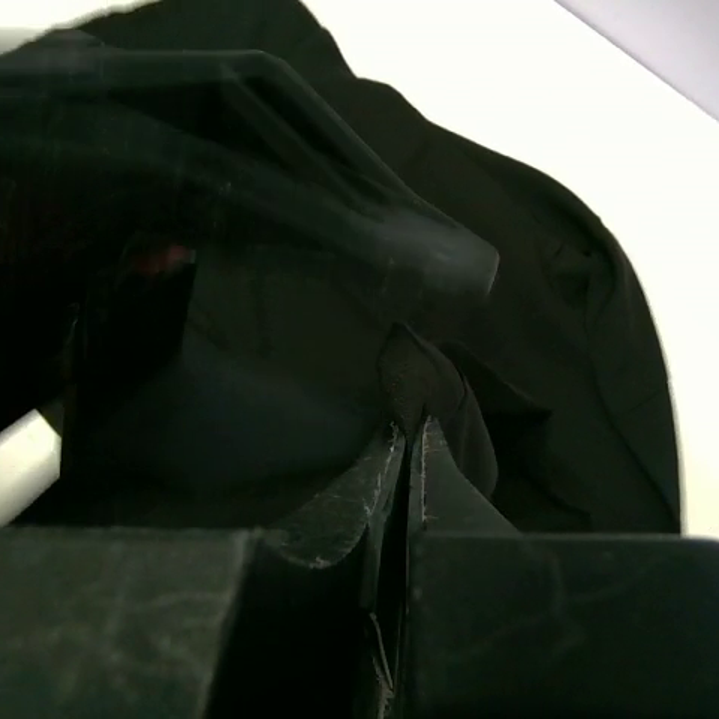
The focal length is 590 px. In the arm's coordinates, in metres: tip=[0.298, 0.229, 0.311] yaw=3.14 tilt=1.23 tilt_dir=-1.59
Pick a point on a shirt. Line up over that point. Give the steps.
Shirt: at (542, 330)
Going straight down, the gripper lands at: (412, 522)
Error right in the image ≈ 0.100 m
Error up in the image ≈ 0.146 m
Image right, in the arm's axes = (cos(yaw), sin(yaw)) = (cos(3.14), sin(3.14)) = (-1.000, 0.002)
Image up, in the arm's axes = (-sin(yaw), cos(yaw)) = (-0.002, -1.000)
Move = error right × image right + error up × image up = 0.100 × (-1.000, 0.002) + 0.146 × (-0.002, -1.000) = (-0.100, -0.146) m
Target = tip + move = (0.298, 0.229) + (-0.100, -0.146) = (0.198, 0.083) m
Length of the move = √((-0.100)² + (-0.146)²) = 0.177 m
Lined up before the move (within 0.02 m)? 0.177 ≥ 0.02, so no
